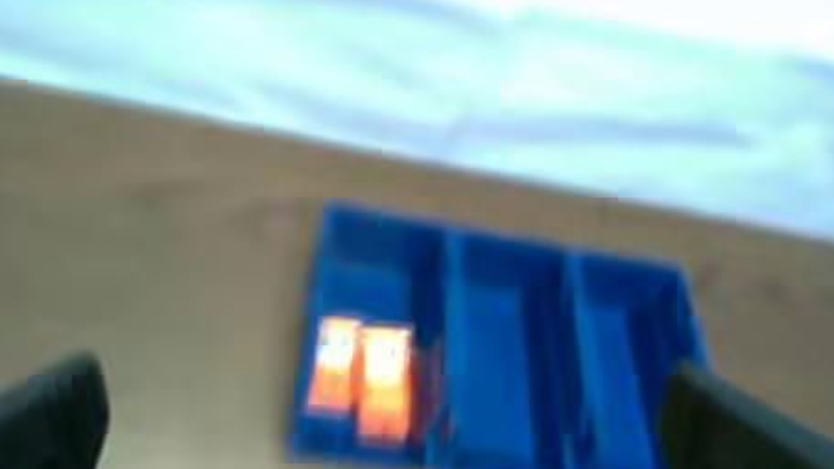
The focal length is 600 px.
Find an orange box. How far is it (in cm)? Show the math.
Position in the image: (388, 377)
Opposite edges: (385, 327), (385, 444)
Size in pixels = 444 − 327 = 117 px
Real size ≈ 7.7 cm
Distance from the camera = focal length × real size ÷ size in pixels = 600 × 7.7 ÷ 117 = 39.5 cm
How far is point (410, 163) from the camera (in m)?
0.568
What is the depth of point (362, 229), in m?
0.443
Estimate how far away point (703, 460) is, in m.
0.078
